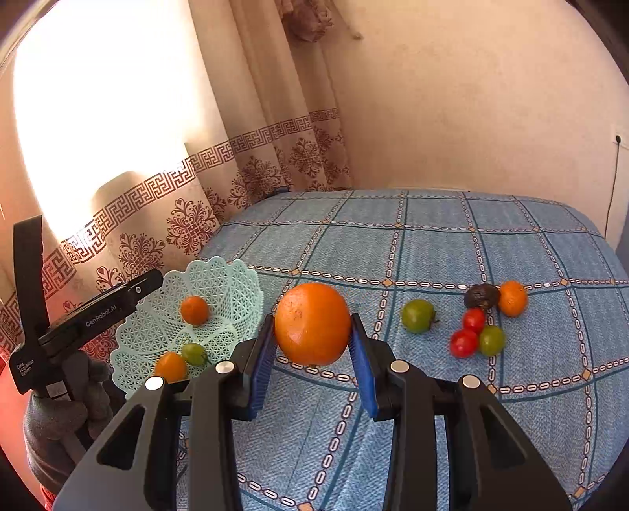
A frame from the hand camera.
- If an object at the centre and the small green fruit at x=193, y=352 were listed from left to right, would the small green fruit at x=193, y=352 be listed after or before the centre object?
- Before
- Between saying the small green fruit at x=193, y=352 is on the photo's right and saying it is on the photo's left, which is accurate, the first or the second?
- The second
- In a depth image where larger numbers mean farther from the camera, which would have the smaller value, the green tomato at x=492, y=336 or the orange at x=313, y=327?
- The orange
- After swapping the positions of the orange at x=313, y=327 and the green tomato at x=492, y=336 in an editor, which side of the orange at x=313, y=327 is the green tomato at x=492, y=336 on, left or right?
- Left
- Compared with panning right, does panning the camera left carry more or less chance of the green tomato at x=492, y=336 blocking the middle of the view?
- Less
